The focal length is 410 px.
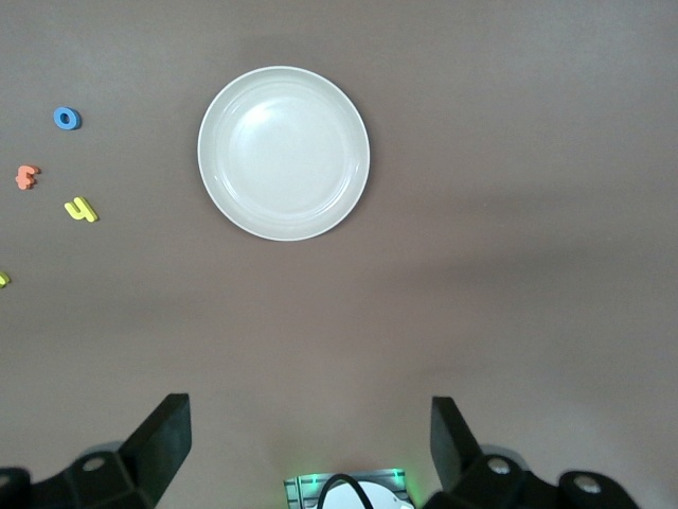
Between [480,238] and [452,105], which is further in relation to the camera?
[480,238]

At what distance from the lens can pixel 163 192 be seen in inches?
20.03

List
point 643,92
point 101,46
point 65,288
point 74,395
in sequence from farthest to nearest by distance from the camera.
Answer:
point 74,395 → point 65,288 → point 643,92 → point 101,46

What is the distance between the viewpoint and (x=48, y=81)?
0.464 meters

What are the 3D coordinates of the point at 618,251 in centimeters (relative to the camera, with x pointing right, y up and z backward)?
(37.4, 0.6, -55.0)

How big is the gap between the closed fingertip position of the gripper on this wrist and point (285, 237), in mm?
362

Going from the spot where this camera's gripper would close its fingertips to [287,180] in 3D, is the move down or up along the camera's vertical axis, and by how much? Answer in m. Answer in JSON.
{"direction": "up", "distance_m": 0.152}

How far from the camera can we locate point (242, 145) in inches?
19.15

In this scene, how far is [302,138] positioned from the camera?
48.7 centimetres

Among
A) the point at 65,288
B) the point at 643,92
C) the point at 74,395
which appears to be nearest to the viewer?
the point at 643,92

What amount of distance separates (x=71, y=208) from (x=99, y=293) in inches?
4.65

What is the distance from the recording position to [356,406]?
62.0 centimetres

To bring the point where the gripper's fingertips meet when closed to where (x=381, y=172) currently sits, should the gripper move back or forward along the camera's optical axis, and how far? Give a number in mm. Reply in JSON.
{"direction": "forward", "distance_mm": 344}

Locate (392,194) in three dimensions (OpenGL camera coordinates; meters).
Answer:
(0.064, 0.077, -0.517)

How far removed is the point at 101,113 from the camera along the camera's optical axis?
0.477m

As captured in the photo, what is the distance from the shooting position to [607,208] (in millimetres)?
530

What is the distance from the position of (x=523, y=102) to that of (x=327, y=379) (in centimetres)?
45.0

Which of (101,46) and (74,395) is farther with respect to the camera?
(74,395)

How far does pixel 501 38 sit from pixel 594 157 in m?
0.189

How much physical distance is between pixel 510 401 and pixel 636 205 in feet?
1.080

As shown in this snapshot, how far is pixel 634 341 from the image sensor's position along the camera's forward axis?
1.957 feet

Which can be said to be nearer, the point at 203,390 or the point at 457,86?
the point at 457,86

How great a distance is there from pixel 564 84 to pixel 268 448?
650mm

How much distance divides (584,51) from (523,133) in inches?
4.25

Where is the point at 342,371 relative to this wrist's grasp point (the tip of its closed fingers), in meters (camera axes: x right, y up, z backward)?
(0.012, -0.109, -0.435)

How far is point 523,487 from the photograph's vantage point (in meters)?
0.098

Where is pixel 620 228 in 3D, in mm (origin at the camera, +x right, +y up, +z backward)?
(370, 37, -540)
